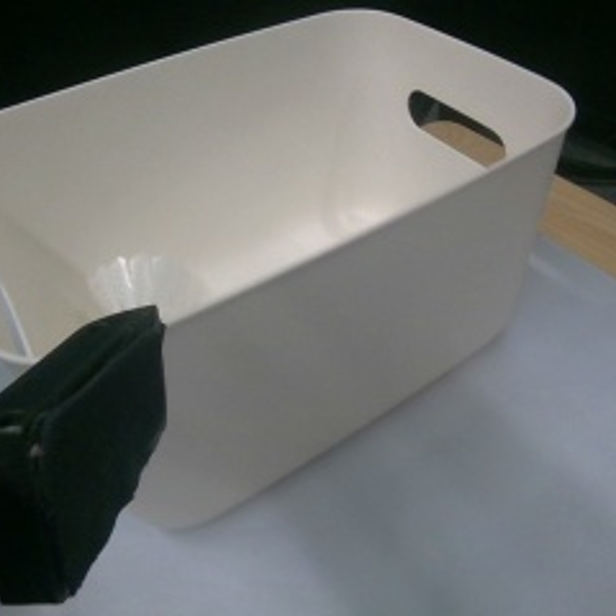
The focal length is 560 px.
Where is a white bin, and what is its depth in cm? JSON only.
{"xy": [227, 186], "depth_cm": 36.1}
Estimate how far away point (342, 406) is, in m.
0.261
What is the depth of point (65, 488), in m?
0.064
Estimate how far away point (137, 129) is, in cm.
30.6
